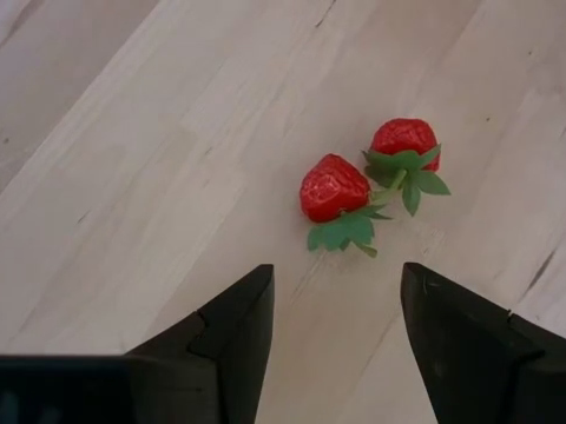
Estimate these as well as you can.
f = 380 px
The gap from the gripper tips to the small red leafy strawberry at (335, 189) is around 5.9 centimeters.
